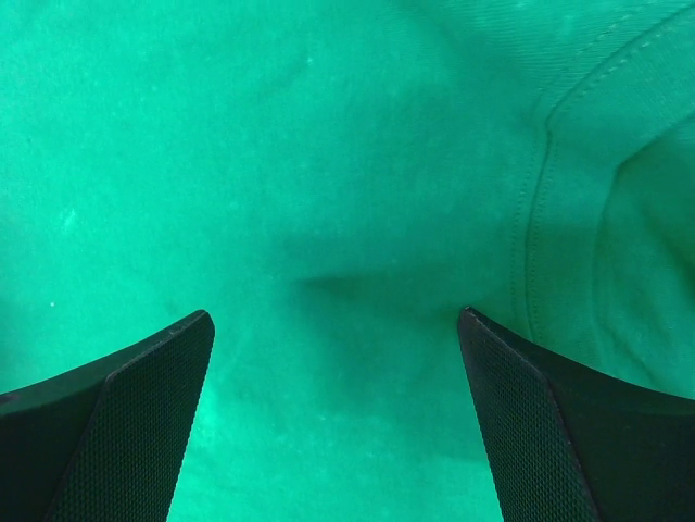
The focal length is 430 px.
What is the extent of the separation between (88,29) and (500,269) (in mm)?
189

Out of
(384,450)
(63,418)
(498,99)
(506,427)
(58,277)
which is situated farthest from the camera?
(58,277)

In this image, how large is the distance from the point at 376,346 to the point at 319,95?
0.302 ft

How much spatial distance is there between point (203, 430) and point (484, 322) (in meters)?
0.151

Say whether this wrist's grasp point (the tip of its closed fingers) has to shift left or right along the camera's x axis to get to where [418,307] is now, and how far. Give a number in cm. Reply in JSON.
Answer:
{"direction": "right", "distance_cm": 3.0}

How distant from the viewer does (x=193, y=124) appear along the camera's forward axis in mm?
167

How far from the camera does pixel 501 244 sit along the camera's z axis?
135mm

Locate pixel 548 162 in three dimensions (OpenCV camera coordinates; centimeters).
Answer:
(5.9, -3.0, 12.5)

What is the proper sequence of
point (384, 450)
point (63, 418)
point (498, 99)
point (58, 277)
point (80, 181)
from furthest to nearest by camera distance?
point (58, 277), point (80, 181), point (384, 450), point (498, 99), point (63, 418)

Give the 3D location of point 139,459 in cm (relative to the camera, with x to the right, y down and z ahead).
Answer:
(-4.9, 4.6, 9.8)

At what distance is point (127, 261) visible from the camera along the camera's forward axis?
0.654 feet

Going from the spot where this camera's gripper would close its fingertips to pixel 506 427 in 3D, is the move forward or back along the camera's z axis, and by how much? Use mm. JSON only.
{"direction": "back", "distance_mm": 44}

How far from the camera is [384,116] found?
13.9 centimetres

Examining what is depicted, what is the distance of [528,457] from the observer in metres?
0.093

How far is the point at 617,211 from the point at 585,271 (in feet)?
0.064

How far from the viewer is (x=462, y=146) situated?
13.2 centimetres

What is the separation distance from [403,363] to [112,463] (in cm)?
9.9

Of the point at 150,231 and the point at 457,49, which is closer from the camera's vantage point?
the point at 457,49

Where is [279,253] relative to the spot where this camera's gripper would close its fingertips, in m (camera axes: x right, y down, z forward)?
(-0.022, -0.023, 0.018)

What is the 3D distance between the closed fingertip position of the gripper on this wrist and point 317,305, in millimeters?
19

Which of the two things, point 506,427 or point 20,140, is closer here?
point 506,427

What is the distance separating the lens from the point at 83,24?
17.4 centimetres

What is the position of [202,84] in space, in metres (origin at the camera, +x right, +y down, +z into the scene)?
(-0.056, -0.068, 0.161)

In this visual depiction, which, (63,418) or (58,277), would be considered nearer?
(63,418)

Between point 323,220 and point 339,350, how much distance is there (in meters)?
0.051

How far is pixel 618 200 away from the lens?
121 mm

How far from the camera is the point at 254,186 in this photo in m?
0.164
